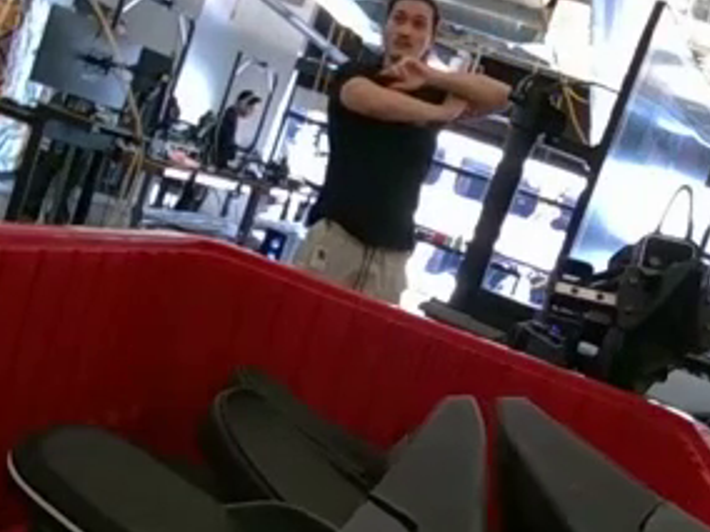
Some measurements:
- the point at [618, 298] distance from lens (m): 0.632
- the point at [416, 480] depth value (m): 0.078
- the point at [648, 103] observed depth (m): 1.166
- greater camera distance (the point at [273, 46], the point at [136, 463]): point at [273, 46]
- farther item, the point at [263, 405] vs the point at [528, 103]: point at [528, 103]
- 3D distance between the point at [648, 103] and the point at [618, 298] (m): 0.636
- the point at [263, 405] distance from the point at [273, 46] (m): 5.822
